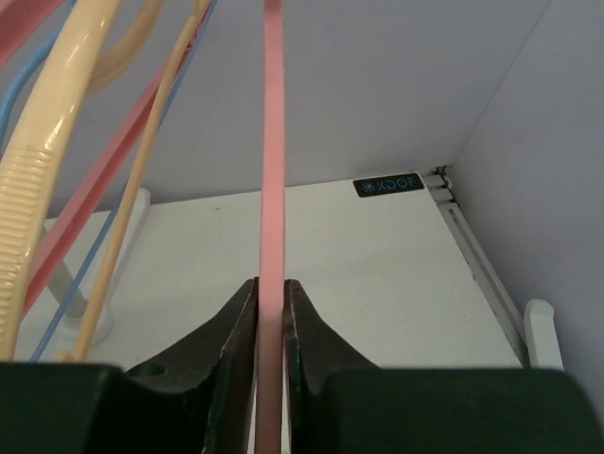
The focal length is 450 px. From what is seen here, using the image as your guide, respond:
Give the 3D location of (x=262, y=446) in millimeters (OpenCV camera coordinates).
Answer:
(-9, 52, 104)

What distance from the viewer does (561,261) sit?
1.822ft

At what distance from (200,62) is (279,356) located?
424mm

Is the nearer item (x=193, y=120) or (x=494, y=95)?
(x=193, y=120)

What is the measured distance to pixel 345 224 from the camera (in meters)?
0.63

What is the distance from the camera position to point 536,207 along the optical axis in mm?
582

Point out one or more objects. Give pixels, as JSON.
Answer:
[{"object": "pink hanger", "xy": [271, 132]}]

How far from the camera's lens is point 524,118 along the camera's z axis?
585mm

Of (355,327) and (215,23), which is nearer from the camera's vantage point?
(215,23)

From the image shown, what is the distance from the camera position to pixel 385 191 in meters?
0.68

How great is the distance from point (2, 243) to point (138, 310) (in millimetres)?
446

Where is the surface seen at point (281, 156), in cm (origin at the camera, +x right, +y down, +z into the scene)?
(-0.6, -2.2, 13.8)

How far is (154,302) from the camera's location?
52.8cm

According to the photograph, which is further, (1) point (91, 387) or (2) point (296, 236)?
(2) point (296, 236)

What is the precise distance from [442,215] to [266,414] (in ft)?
2.06

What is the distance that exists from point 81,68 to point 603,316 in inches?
22.88

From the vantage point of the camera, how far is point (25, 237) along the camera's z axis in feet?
0.34

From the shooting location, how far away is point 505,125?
2.020 feet
